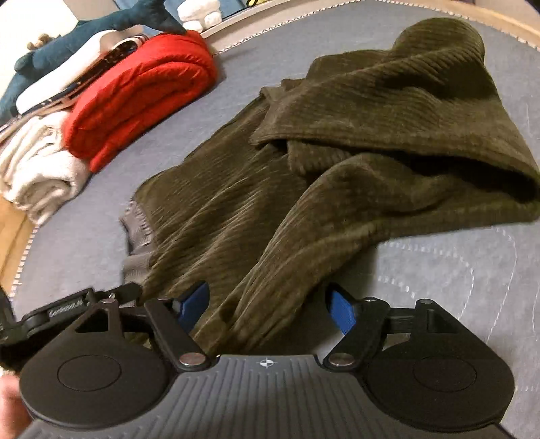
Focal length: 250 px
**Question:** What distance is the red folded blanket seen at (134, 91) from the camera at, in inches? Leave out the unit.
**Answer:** 23.8

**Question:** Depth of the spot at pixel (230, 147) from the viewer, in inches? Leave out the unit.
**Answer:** 14.9

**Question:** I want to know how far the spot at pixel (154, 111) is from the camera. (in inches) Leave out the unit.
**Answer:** 27.5

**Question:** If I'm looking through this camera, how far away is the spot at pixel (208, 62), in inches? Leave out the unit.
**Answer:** 26.0

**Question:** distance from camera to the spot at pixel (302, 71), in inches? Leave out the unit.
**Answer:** 19.6

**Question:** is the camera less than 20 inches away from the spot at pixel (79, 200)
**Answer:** nope

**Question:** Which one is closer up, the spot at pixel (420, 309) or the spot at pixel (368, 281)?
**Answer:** spot at pixel (420, 309)

